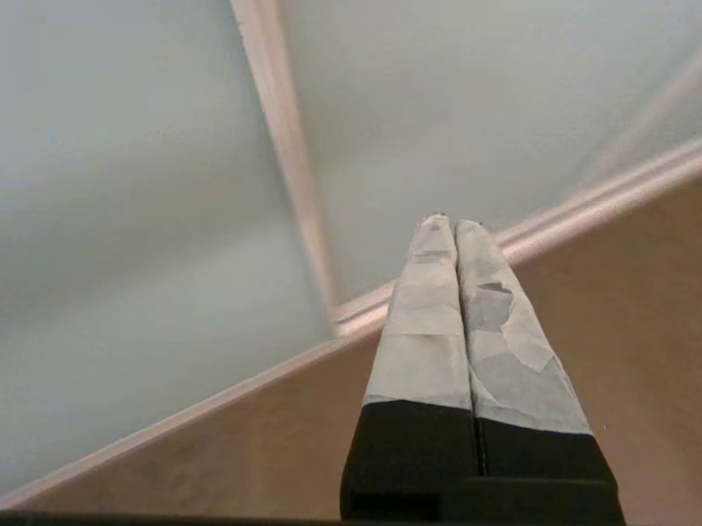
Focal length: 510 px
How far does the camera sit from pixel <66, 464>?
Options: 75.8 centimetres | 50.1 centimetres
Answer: 75.8 centimetres
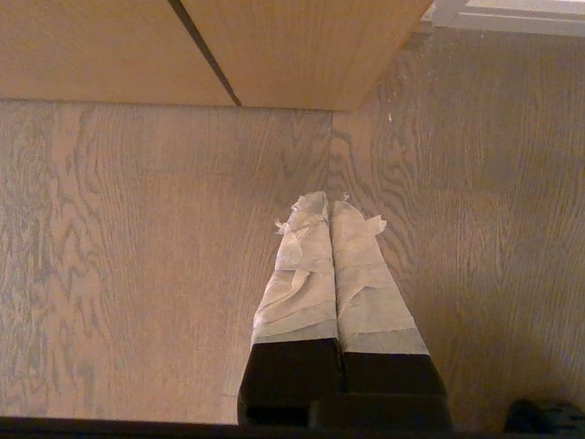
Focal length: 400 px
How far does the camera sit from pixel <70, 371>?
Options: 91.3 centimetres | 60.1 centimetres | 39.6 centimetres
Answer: 60.1 centimetres
